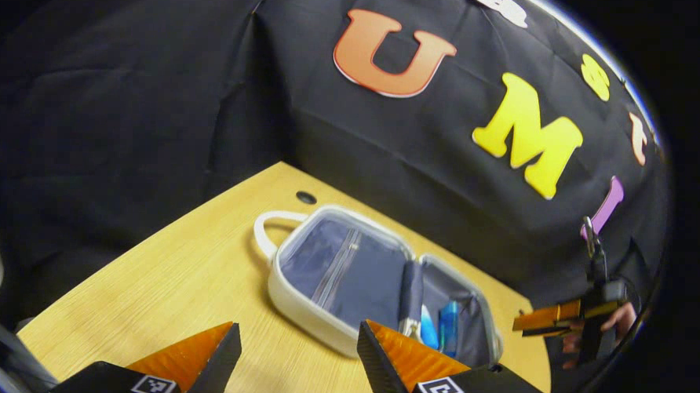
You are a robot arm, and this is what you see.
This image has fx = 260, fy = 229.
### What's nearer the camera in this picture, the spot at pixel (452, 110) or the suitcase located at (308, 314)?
the suitcase located at (308, 314)

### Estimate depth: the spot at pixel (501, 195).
61.3 cm

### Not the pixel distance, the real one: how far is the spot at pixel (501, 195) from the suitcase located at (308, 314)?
62.9 cm

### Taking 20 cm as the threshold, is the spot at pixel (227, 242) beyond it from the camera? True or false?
true

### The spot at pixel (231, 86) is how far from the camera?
56.4 cm

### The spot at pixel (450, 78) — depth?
53.7 cm

